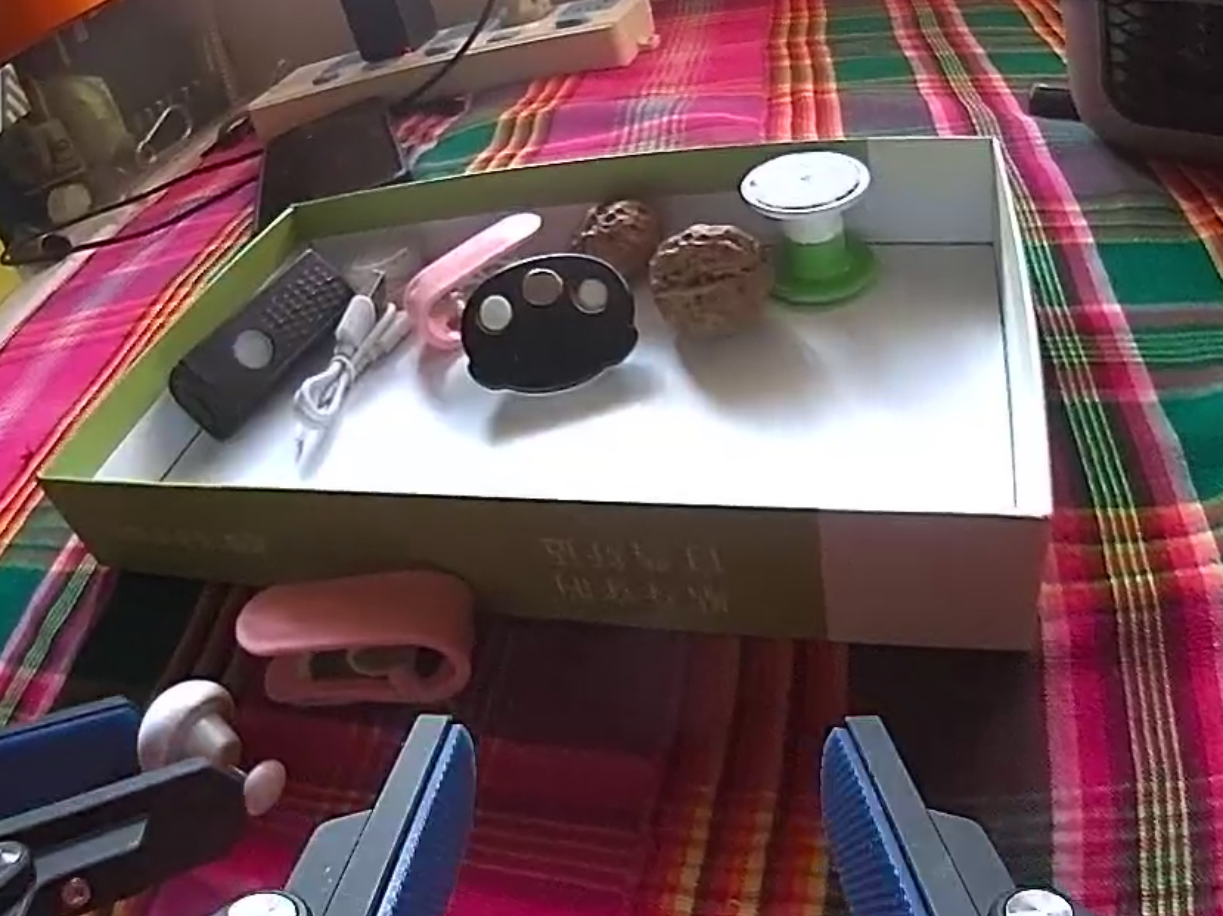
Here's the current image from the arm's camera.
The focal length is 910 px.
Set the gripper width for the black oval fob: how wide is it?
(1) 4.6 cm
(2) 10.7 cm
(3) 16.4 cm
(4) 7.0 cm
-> (1)
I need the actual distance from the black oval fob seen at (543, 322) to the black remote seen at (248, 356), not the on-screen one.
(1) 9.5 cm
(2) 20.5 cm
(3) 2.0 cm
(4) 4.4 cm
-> (1)
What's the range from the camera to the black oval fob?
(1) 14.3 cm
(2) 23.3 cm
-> (2)
